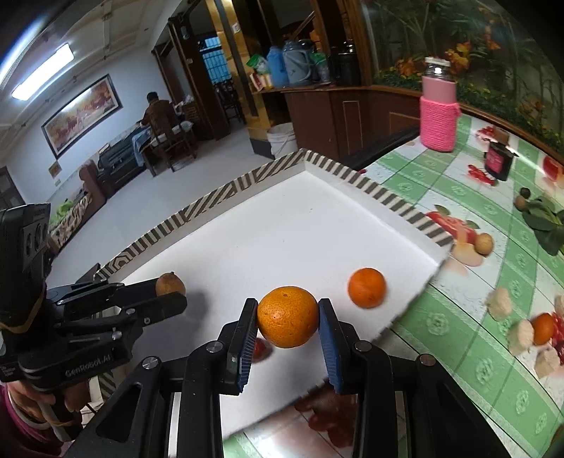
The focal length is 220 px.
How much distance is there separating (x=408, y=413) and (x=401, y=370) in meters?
0.02

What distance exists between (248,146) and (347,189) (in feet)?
8.76

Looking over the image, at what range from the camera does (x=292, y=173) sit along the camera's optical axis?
0.29 m

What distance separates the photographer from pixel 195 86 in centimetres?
241.8

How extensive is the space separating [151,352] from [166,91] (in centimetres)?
513.9

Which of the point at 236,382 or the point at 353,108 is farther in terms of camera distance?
the point at 353,108

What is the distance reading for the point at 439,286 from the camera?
160 mm

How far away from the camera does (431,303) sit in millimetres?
153

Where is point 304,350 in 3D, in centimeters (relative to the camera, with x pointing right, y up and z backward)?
(1.6, -7.4, -14.9)

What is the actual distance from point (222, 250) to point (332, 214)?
0.13m

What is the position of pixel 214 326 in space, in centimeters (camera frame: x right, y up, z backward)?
(-6.0, -6.6, -17.4)

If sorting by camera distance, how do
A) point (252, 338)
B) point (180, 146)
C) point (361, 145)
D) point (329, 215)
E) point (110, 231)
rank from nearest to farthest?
point (252, 338) → point (329, 215) → point (361, 145) → point (110, 231) → point (180, 146)

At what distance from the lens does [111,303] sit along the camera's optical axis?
134 millimetres

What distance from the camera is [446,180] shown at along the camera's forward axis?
0.25m

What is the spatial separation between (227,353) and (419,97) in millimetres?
1305

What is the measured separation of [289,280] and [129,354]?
0.463ft

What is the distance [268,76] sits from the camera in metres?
1.29

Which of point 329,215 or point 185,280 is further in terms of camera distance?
point 329,215

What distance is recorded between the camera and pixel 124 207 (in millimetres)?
2459

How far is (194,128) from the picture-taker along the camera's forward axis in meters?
3.16

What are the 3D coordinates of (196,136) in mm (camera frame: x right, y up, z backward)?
(-1574, 2054, -3305)

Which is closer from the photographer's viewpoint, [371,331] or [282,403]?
[282,403]

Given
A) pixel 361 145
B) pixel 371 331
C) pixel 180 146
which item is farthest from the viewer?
pixel 180 146
